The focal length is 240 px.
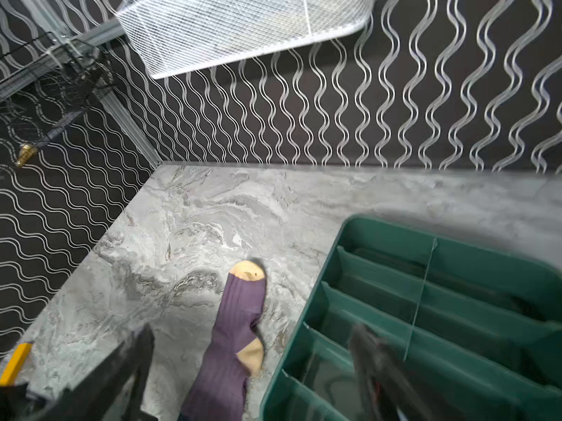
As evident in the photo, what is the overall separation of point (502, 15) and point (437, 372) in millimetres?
450

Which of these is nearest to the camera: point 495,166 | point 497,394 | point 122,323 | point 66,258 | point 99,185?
point 497,394

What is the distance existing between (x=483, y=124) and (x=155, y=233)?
740mm

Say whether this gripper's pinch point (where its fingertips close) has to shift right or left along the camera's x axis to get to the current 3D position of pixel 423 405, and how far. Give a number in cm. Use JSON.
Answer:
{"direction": "right", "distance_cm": 4.8}

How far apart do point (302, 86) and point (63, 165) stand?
27.22 inches

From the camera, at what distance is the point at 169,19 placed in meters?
0.348

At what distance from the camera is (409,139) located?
0.521 metres

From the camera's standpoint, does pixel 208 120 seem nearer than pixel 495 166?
No

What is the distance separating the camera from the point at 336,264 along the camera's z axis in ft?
1.265

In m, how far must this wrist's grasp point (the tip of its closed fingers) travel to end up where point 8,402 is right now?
0.290

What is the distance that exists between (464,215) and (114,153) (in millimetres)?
941

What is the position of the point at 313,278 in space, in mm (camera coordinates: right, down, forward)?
(55, 115, 440)

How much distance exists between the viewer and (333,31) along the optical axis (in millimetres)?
294

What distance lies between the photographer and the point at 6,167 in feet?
1.639

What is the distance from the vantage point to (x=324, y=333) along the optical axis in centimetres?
38.1

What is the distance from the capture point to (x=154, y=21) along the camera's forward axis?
0.356 meters

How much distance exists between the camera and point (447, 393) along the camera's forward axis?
31.3cm

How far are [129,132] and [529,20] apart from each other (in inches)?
37.62

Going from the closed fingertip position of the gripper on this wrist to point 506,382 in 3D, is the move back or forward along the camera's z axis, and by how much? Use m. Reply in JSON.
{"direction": "forward", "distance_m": 0.182}

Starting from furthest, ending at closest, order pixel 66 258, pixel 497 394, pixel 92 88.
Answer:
pixel 66 258, pixel 92 88, pixel 497 394

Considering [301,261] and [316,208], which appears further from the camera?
[316,208]

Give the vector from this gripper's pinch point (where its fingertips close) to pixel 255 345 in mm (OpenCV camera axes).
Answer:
(-31, 159, 298)

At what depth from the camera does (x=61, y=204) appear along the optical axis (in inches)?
24.11

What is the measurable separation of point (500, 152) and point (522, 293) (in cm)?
27.0

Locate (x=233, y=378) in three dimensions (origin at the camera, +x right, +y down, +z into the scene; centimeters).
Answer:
(-7.7, 24.8, 37.1)

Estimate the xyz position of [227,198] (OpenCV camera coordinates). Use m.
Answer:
(-0.147, -0.030, 0.626)

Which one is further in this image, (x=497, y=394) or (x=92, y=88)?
(x=92, y=88)
